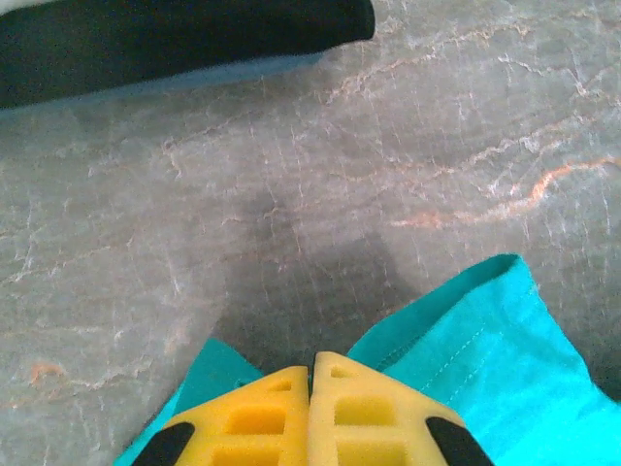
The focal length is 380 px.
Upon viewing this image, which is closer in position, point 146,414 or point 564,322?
point 146,414

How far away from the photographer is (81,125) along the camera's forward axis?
20.9 centimetres

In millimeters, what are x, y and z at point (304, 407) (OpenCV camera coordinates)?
(0, 31, 68)

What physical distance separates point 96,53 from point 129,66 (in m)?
0.01

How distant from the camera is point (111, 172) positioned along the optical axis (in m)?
0.21

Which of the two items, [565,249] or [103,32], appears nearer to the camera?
[103,32]

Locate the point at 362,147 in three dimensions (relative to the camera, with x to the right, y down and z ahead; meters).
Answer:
(0.033, -0.051, 0.225)

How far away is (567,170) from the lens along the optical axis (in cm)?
23.9

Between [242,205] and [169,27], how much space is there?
10.2cm

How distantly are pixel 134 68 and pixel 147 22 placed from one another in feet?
0.07

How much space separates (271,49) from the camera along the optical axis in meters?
0.16

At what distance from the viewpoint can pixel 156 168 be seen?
0.21 meters

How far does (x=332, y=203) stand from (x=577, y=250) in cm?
16.2

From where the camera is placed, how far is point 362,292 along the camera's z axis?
23.0cm

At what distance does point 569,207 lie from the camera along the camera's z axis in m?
0.24

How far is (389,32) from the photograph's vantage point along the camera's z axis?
22.3 centimetres

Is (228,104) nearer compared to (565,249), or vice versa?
(228,104)

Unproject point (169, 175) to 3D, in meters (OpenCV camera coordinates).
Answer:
(-0.077, -0.033, 0.215)

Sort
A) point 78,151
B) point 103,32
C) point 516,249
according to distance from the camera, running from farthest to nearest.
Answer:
point 516,249 > point 78,151 > point 103,32

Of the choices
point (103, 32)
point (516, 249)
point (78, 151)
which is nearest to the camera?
point (103, 32)

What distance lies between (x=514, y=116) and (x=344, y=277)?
0.14 metres

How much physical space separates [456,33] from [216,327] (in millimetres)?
226

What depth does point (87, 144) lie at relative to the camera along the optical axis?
0.690ft
